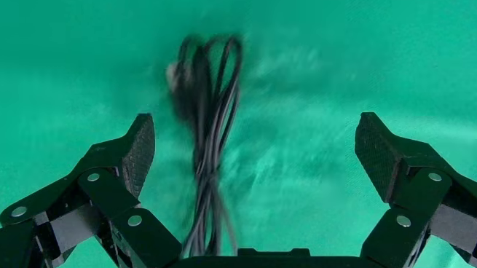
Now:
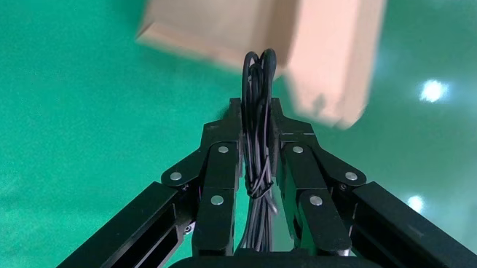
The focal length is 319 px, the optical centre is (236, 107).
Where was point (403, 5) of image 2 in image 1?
out of view
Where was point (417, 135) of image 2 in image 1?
out of view
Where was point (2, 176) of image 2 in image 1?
[266, 43]
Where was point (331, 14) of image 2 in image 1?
out of view
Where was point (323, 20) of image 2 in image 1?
out of view
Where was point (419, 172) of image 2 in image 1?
out of view
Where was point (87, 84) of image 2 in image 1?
out of view
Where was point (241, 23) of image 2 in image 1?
out of view
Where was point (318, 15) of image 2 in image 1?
out of view
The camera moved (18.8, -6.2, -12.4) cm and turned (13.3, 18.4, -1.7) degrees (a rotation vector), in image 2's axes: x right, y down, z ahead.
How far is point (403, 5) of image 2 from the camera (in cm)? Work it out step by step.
In image 1: out of view, so can't triangulate
Estimated depth ≈ 59.1 cm
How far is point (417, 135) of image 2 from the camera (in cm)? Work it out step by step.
In image 1: out of view, so can't triangulate
Estimated depth ≈ 61.9 cm
